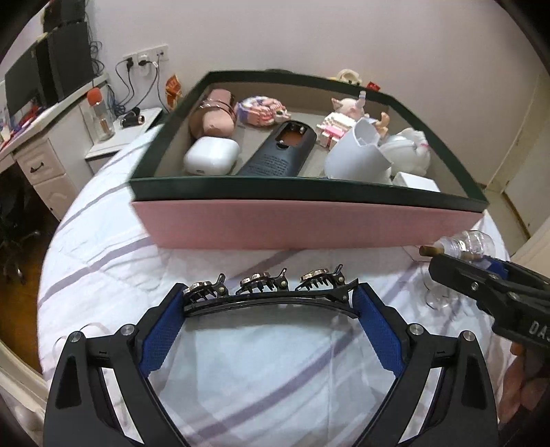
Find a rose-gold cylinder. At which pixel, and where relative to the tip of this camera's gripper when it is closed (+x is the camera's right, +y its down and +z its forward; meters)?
[213,115], offset (-0.052, -0.138, 0.044)

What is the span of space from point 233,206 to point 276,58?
104.3 cm

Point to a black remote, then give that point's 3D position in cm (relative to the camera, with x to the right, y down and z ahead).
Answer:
[278, 150], at (0.8, -6.6, 17.6)

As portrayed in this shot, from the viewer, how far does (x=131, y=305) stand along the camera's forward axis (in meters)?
0.103

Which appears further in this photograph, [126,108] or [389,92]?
[389,92]

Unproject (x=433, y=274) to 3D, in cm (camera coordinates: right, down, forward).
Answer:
(10.7, 3.2, 10.6)

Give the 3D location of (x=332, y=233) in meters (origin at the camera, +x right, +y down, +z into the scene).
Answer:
(0.038, 0.005, 0.127)

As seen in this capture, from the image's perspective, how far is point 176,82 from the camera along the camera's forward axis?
0.758 m

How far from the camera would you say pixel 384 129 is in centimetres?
21.5

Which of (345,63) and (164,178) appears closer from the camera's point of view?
(164,178)

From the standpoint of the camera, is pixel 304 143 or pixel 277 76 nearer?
pixel 304 143

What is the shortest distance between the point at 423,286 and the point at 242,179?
15.2 centimetres

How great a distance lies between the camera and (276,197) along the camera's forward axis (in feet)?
0.336

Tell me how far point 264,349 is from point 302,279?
44 mm

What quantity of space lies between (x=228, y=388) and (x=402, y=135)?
271 millimetres

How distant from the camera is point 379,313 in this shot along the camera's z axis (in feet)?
0.257

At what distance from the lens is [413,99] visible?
3.063ft

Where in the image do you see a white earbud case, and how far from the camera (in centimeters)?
(211, 155), 15.9 centimeters

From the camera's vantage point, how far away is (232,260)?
0.428ft

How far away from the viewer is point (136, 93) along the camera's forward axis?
2.538 ft
